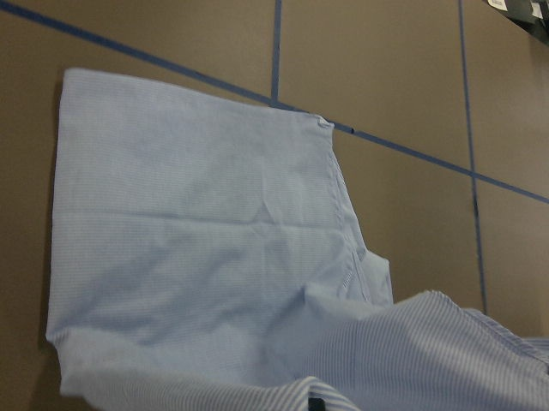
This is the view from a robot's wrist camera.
Seen from the camera, the spot at pixel <222, 229> lies at a depth of 0.424 m.
The range offset of the spot at pixel <467, 191> beyond the spot at pixel <36, 298> is 0.337 m.
The 3D distance between the spot at pixel <91, 234> and the spot at pixel <36, 298> comes to 0.067 m.
As the crow flies, the spot at pixel <71, 262> to the spot at pixel <222, 229> is 0.146 m.
As the crow flies, the spot at pixel <467, 191> to the spot at pixel <150, 43> is 0.536 m.
As for the spot at pixel <71, 262> and the spot at pixel <150, 43>, the farther away is the spot at pixel <150, 43>.
Judging by eye, the spot at pixel <143, 301> is 0.369 m from the camera.
